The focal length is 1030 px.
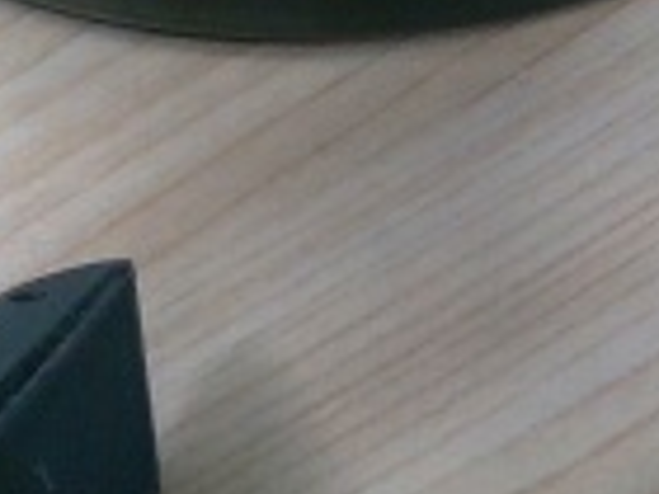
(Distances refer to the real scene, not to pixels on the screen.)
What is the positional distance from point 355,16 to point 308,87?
0.045 ft

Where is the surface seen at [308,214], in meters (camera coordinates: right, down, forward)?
(-0.003, -0.005, 0.155)

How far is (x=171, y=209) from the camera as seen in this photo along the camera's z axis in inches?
6.23

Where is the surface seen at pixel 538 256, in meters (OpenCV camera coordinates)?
(0.031, 0.001, 0.147)

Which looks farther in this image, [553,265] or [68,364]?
[553,265]

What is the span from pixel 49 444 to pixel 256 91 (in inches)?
3.57

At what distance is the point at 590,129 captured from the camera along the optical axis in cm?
15.7

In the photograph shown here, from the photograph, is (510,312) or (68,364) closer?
(68,364)

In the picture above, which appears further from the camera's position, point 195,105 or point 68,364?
point 195,105

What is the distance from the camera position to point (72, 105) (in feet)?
0.56

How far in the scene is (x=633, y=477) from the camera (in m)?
0.13

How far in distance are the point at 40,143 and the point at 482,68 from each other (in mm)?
70

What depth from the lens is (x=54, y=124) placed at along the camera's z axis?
0.554 ft

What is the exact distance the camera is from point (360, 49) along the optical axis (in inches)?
6.67

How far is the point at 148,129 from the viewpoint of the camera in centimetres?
16.7

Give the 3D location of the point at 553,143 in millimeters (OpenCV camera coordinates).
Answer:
(35, -16, 156)

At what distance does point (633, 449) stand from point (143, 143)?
0.09m

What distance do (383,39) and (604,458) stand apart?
7.7cm

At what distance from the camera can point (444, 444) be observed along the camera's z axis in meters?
0.13

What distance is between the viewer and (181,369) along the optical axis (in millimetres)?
145

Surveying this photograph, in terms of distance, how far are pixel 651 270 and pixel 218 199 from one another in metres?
0.07
